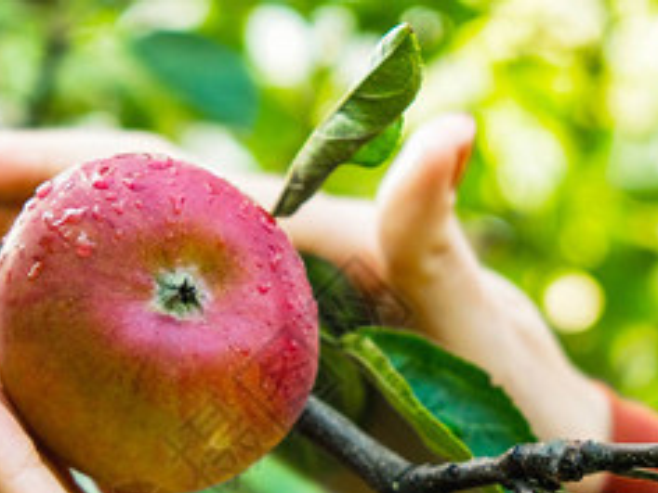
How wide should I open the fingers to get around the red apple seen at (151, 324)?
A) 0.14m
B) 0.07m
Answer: B) 0.07m
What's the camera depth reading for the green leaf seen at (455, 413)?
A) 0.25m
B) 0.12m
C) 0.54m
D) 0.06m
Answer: C) 0.54m
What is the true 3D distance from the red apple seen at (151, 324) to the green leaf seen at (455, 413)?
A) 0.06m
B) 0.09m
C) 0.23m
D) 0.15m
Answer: B) 0.09m
